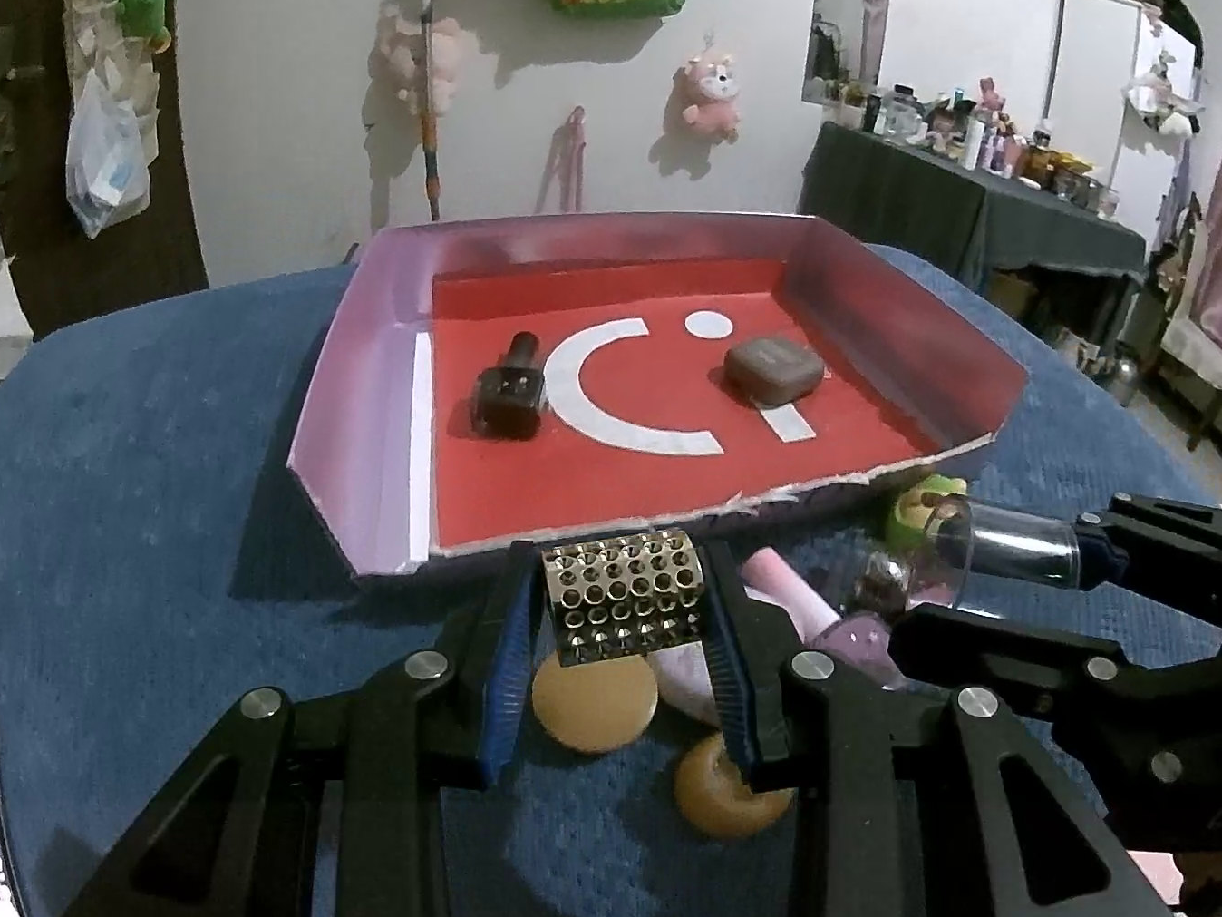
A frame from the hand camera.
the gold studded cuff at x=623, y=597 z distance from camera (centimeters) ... 10.2
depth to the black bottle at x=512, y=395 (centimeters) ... 26.4
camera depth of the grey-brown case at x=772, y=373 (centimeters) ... 29.9
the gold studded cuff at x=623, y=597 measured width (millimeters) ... 30
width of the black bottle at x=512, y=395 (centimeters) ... 3.3
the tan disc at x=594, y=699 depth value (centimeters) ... 15.3
